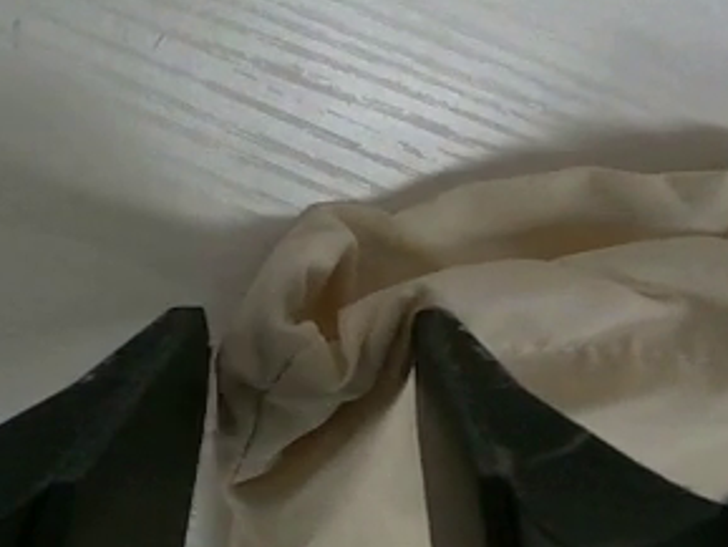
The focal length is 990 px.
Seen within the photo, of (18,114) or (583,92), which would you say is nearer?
(18,114)

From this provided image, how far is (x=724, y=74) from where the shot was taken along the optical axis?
0.607 feet

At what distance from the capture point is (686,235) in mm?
170

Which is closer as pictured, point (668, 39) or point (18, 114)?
point (18, 114)

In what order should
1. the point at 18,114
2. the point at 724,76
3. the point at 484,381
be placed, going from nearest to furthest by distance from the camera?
the point at 484,381
the point at 18,114
the point at 724,76

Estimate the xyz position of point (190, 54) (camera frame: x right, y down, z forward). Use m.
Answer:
(-0.027, -0.034, 0.150)

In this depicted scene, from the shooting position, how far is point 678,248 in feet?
0.54

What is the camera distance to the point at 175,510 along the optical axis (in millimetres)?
121

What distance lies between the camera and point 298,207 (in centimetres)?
16.2

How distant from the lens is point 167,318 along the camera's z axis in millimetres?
139

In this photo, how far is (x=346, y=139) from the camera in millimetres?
162

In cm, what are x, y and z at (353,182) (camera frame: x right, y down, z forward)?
(-0.2, -1.5, 16.4)

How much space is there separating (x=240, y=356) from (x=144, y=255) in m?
0.02

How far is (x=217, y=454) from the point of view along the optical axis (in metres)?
0.16

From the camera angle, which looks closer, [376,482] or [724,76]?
[376,482]

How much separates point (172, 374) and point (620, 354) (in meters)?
0.08

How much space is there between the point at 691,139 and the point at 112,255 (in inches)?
4.28

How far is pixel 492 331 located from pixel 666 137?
2.29 inches

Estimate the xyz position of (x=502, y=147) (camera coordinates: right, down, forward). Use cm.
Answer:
(2.4, -2.2, 17.2)

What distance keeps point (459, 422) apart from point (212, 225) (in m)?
0.07

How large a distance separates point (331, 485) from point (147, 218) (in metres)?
0.05

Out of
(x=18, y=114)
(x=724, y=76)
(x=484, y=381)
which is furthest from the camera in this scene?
(x=724, y=76)

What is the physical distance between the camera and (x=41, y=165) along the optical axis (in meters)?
0.15
